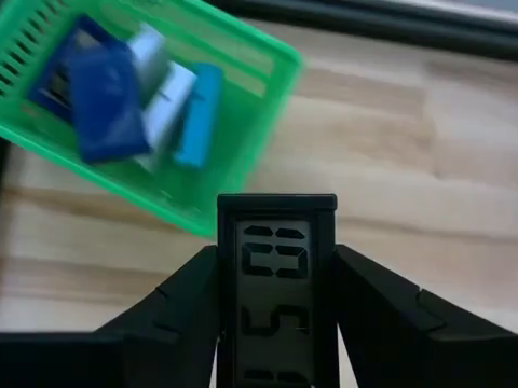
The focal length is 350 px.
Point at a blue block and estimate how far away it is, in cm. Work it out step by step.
Position in the image: (190, 155)
Edge pixels: (188, 165), (212, 64)
Apparent size = √((212 - 188)² + (165 - 64)²) = 104 px
Real size ≈ 6.2 cm
Distance from the camera = focal length · real size / apparent size = 350 · 6.2 / 104 = 20.9 cm
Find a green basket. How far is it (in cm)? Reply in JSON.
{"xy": [208, 37], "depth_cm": 20.3}
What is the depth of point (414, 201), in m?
0.241
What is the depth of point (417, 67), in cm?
25.4
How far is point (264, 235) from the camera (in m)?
0.099
